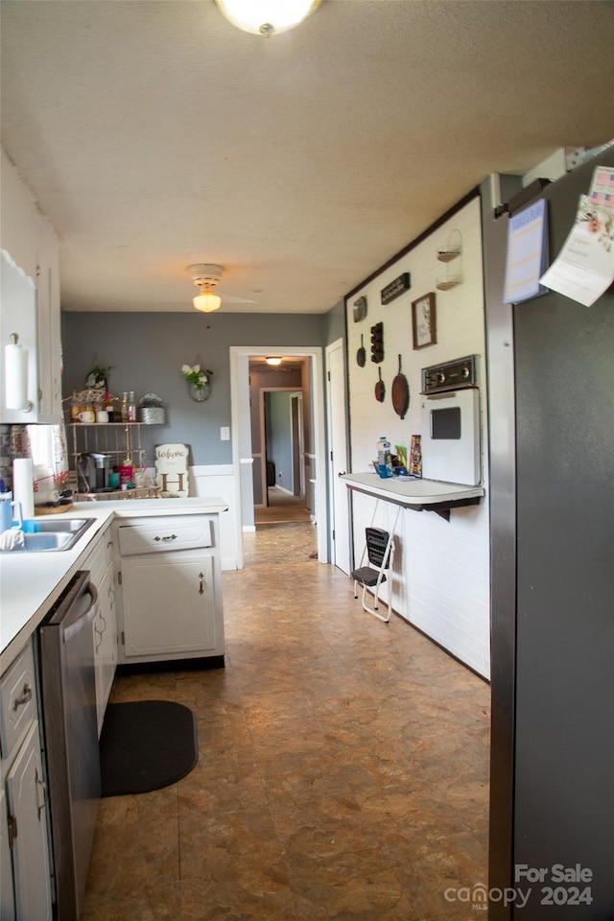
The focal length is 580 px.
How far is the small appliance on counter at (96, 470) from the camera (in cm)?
486.1
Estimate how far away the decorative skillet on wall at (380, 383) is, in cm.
408.2
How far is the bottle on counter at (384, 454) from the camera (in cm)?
383.8
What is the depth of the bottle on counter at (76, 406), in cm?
490.2
